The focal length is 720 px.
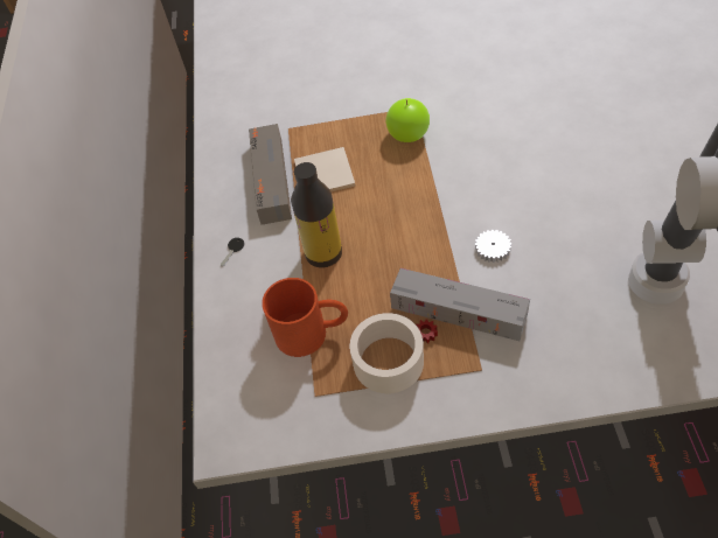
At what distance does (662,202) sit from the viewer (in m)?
1.098

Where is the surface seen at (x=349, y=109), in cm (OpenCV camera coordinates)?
(-1.7, -28.4, 129.0)

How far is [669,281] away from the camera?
3.193ft

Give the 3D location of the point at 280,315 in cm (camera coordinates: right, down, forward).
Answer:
(-11.1, 6.6, 102.0)

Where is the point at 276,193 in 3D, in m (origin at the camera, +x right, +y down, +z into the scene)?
(-0.131, -0.119, 1.137)

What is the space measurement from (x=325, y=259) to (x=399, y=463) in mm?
689

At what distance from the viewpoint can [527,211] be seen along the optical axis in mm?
1113

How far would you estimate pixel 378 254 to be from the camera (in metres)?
1.089

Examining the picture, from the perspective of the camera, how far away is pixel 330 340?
39.71 inches

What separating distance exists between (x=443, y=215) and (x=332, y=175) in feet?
0.647

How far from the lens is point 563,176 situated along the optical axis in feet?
3.764

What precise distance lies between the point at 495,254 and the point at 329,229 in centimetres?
24.5

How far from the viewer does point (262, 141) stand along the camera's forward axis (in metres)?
1.209

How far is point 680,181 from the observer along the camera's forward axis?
0.588 m

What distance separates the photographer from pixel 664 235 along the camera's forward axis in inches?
35.76
